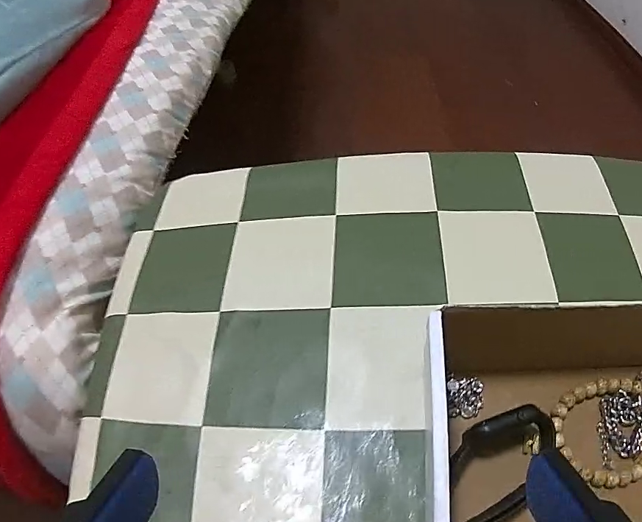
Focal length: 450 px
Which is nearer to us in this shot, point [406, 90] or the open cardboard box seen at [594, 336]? The open cardboard box seen at [594, 336].
